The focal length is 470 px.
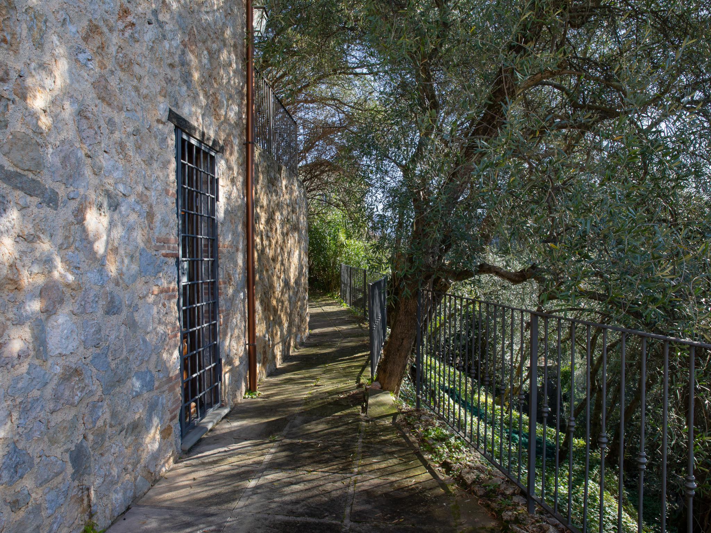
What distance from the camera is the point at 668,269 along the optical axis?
8.18 ft

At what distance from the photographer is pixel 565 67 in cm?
478

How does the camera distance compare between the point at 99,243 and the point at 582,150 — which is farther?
the point at 582,150

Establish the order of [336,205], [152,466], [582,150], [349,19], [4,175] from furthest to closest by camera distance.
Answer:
[336,205]
[349,19]
[582,150]
[152,466]
[4,175]

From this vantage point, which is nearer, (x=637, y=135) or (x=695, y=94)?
(x=637, y=135)

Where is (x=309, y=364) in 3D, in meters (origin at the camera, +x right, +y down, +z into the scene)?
(-0.73, 1.55, 7.47)

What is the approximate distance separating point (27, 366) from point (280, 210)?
18.6 ft

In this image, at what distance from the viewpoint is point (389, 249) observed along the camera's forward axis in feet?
15.3

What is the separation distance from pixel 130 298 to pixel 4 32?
160 centimetres

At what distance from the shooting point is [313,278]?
19.5 metres

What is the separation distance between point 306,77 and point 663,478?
921 cm

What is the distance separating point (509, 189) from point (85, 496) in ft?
10.5

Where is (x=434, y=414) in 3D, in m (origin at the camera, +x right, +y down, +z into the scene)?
(0.83, 1.56, 4.97)

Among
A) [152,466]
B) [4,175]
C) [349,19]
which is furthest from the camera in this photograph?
[349,19]

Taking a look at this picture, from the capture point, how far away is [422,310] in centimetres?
519

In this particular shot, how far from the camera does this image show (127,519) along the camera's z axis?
2920mm

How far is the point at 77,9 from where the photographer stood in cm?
261

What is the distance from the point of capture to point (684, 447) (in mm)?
3922

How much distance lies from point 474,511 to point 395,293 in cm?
346

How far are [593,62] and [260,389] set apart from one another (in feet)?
17.0

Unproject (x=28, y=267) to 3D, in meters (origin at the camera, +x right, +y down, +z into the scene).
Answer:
(-1.57, 0.00, 2.28)

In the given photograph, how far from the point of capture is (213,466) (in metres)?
3.75

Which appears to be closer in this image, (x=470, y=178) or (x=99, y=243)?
(x=99, y=243)
